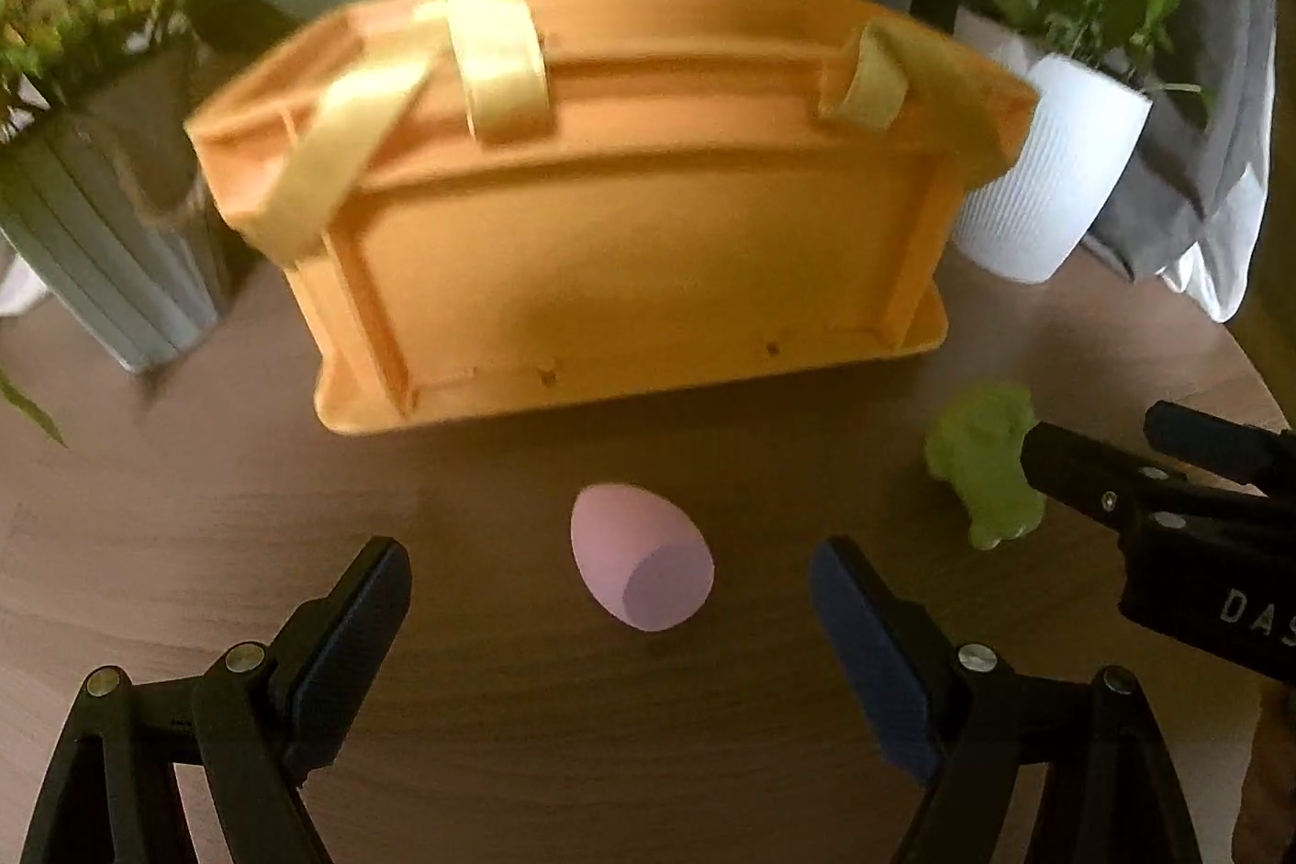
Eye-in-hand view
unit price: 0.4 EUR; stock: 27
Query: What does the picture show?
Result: Black gripper jaws reach over a wooden table holding a small pink rounded object, a green object, an orange plastic bin and potted plants.
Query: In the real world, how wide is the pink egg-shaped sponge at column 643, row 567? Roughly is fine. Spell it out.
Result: Four centimetres.
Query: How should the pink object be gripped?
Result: Gently, around its sides.
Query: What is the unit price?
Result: 0.4 EUR
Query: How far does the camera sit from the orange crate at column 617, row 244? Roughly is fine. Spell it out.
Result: Eighteen centimetres.
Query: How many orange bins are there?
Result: There is one orange bin.
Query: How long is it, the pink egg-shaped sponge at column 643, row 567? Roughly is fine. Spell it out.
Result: Five centimetres.
